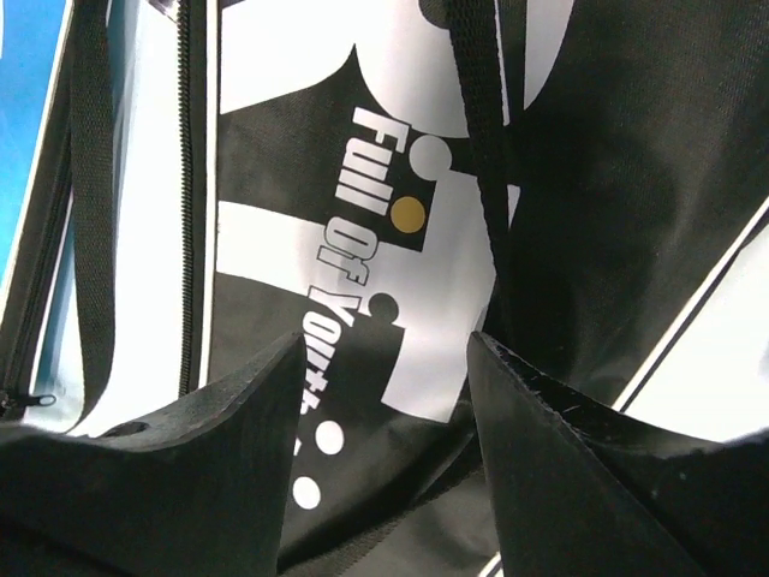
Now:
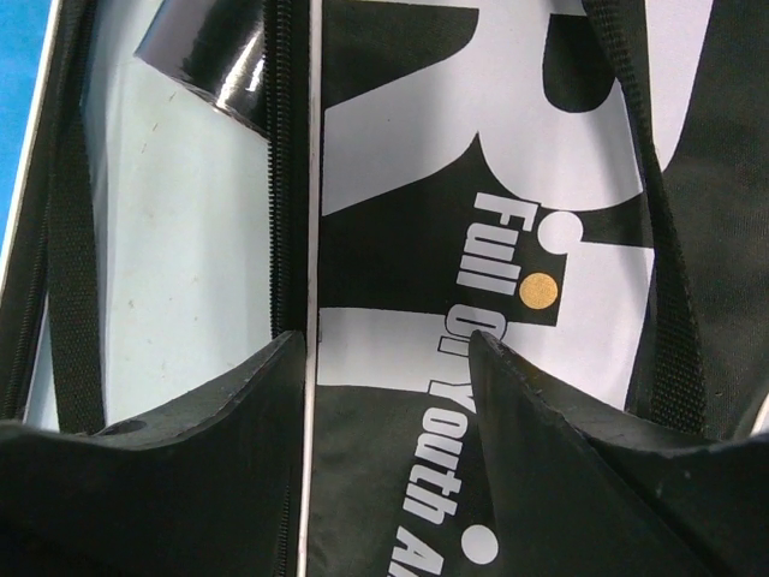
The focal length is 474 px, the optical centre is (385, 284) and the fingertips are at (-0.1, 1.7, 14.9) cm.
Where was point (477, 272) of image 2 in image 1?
[354, 187]
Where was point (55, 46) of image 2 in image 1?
out of view
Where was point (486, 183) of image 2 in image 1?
[363, 98]
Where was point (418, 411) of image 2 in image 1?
[299, 312]
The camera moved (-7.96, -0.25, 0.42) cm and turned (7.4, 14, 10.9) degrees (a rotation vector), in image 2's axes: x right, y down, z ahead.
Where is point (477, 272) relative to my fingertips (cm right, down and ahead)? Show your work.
Same point in image 1: (354, 187)
Lens distortion: small
Corrected for the turn = (354, 187) rotated by (-7.4, -14, -10.9) degrees = (223, 265)
Shift in x = 223 − 477 = -254 px
Pixels from centre = 223 − 385 = -162 px
Depth = (focal length × move right − pixels from centre × move ahead) ÷ shift = (474 × (-7.96) − (-162) × 0.42) ÷ (-254) = (-3773.04 − (-68.04)) ÷ (-254) = -3705 ÷ (-254) = 14.6 cm
Right of the camera = (x − centre x) × depth ÷ focal length = (477 − 385) × 14.6 ÷ 474 = 2.8 cm
Down from the camera = (y − centre y) × depth ÷ focal length = (272 − 284) × 14.6 ÷ 474 = -0.4 cm
Offset = (right, down, depth) − fingertips = (2.8, -0.4, 14.6) − (-0.1, 1.7, 14.9) = (2.9, -2.1, -0.3) cm
If I closed now, would that point be between the fingertips? maybe
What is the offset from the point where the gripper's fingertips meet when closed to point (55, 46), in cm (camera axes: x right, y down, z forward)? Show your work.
Same point in image 1: out of view, so can't triangulate
Depth ≈ 19.8 cm
Right of the camera = (x − centre x) × depth ÷ focal length = (55 − 385) × 19.8 ÷ 474 = -13.8 cm
Down from the camera = (y − centre y) × depth ÷ focal length = (46 − 284) × 19.8 ÷ 474 = -9.9 cm
Offset = (right, down, depth) − fingertips = (-13.8, -9.9, 19.8) − (-0.1, 1.7, 14.9) = (-13.7, -11.6, 4.9) cm
If I closed now, would that point be between the fingertips? no
